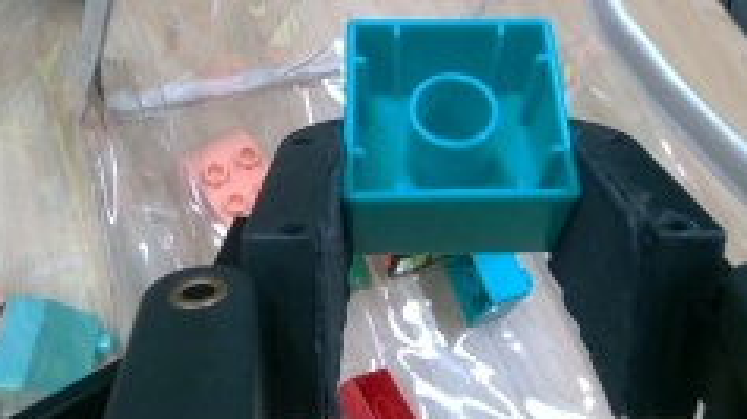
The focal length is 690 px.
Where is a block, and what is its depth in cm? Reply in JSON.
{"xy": [458, 171], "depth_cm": 9.4}
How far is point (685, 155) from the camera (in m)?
0.388
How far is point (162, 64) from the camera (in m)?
0.342
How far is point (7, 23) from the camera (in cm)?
33.2
